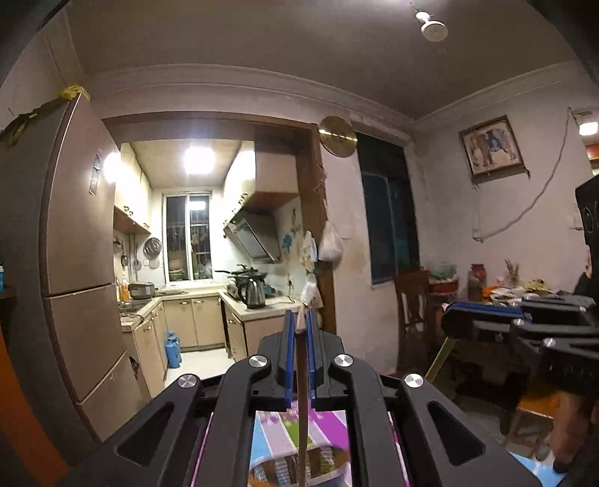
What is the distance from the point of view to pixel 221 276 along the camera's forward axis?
335.6 centimetres

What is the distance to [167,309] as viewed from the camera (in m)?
2.562

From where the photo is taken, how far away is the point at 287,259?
217.8 centimetres

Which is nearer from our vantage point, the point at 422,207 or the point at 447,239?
the point at 447,239

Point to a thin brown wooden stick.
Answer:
(302, 397)

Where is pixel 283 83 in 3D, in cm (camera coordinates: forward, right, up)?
(141.4, -11.6, 132.2)

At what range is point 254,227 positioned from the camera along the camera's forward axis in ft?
7.426

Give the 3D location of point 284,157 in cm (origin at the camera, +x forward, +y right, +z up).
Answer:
(174.4, -11.5, 79.0)

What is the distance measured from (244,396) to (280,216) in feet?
7.340

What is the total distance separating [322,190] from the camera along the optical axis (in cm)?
153.9

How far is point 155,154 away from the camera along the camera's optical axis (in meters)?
1.940

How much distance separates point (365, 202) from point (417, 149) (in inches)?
45.51

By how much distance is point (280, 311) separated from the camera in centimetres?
165.8

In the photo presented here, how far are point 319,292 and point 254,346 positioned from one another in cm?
62.0

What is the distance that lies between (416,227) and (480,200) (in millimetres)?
767

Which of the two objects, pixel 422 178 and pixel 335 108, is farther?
pixel 422 178

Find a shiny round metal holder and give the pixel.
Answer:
[295,468]

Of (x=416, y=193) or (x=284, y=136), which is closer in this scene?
(x=284, y=136)

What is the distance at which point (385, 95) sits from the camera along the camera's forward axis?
1.657m
